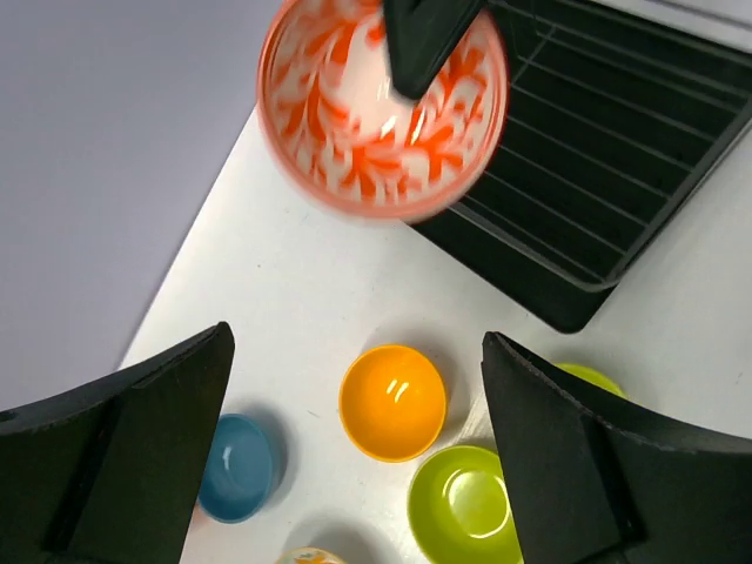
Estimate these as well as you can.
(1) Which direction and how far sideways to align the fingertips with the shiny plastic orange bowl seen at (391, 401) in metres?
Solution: 0.022 metres right
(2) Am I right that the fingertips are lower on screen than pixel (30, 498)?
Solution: No
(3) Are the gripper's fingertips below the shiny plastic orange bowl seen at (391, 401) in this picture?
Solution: No
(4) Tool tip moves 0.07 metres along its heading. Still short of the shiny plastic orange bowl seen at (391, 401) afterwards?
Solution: Yes
